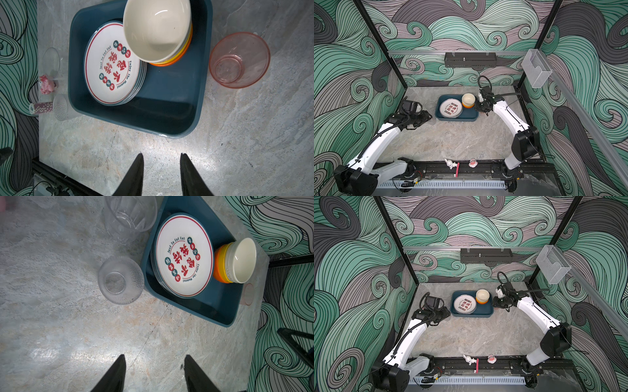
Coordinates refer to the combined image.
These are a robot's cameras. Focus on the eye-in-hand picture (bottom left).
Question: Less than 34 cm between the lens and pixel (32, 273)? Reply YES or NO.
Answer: YES

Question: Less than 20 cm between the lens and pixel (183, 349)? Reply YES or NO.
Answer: NO

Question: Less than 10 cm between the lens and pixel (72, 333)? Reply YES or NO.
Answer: NO

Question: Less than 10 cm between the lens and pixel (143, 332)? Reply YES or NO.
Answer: NO

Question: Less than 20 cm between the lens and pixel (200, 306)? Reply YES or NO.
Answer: NO

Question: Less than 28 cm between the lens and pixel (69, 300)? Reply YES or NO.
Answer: YES

